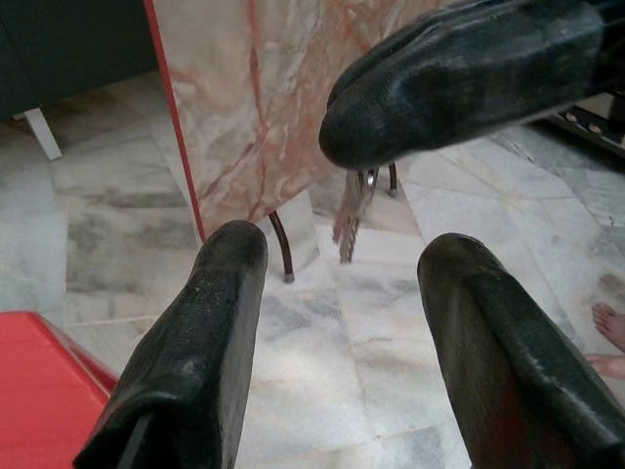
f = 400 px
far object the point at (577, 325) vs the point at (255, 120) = the point at (577, 325)
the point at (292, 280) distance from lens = 1035 millimetres
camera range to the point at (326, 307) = 998 millimetres
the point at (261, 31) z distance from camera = 569 millimetres
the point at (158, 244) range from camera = 1061 millimetres
